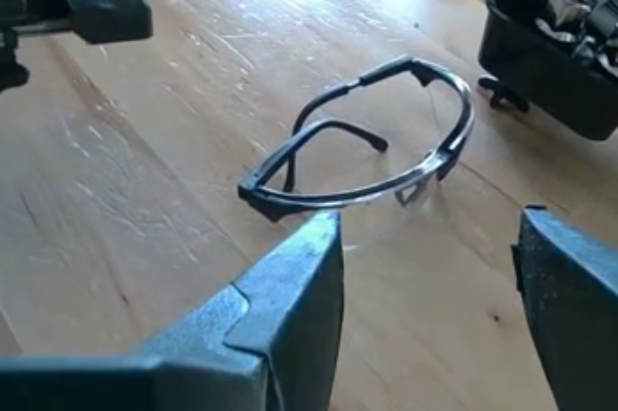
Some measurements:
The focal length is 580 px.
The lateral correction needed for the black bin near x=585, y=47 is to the right.
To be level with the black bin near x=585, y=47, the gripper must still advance 18.0 cm.
